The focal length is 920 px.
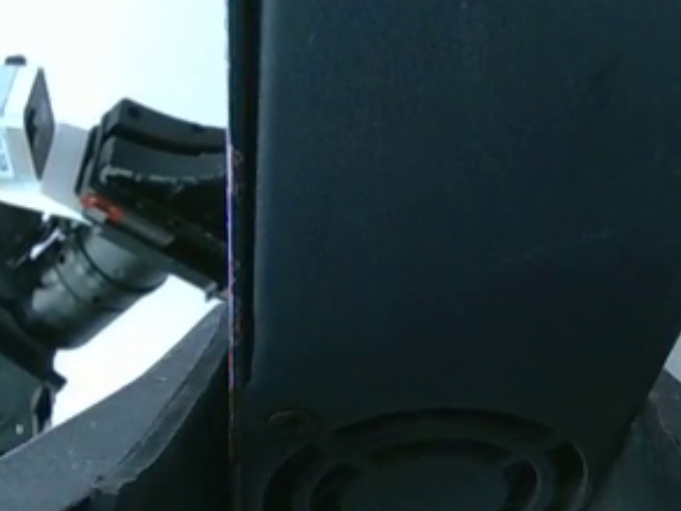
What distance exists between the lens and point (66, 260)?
19.69 inches

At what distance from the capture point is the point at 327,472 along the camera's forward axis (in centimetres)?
10.0

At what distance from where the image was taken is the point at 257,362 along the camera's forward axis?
8.5cm

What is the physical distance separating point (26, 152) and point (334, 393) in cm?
37.8

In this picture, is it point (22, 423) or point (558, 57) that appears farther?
point (22, 423)

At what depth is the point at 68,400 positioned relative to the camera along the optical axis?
984 mm

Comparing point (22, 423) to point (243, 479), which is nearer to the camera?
point (243, 479)

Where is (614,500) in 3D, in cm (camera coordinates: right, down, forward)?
(3.1, 2.8, 10.2)

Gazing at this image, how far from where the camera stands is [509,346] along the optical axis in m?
0.08

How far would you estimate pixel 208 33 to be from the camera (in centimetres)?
97.7

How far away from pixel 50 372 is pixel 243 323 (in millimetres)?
481

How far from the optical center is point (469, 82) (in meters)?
0.06

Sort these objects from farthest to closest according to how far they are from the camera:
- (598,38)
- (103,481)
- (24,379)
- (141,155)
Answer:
(24,379), (141,155), (103,481), (598,38)

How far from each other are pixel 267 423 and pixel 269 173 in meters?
0.03

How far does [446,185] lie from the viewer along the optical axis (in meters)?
0.07

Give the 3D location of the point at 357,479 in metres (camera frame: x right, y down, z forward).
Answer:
(0.002, 0.024, 0.101)

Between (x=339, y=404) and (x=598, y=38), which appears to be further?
(x=339, y=404)

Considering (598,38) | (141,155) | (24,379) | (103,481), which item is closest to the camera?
(598,38)

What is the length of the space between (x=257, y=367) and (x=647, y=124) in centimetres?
4.1

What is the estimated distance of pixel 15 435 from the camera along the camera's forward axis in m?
0.53

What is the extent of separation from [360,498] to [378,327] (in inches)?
1.20

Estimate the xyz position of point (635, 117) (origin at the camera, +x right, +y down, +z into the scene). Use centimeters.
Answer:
(2.1, -1.0, 6.4)

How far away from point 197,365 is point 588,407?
4.9 cm
